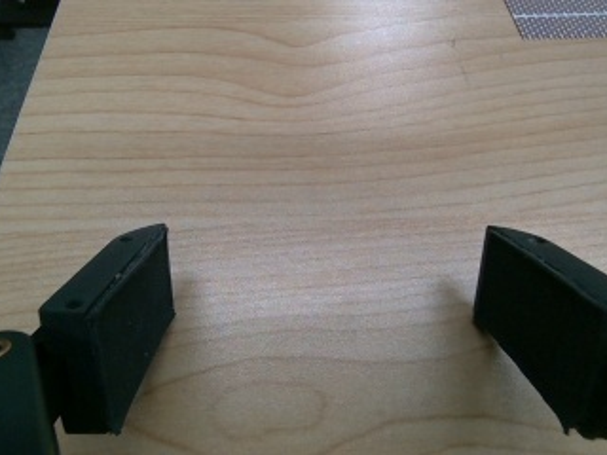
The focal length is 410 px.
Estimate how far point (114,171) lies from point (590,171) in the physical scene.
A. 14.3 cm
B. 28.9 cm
A.
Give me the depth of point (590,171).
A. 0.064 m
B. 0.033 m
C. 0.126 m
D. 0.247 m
C.
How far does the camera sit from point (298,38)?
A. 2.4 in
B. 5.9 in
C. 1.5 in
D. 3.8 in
B.
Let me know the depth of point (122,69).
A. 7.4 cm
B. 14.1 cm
B.
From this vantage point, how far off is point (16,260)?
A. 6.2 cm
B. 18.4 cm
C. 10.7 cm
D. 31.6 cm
C.
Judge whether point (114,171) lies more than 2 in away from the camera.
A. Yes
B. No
A.
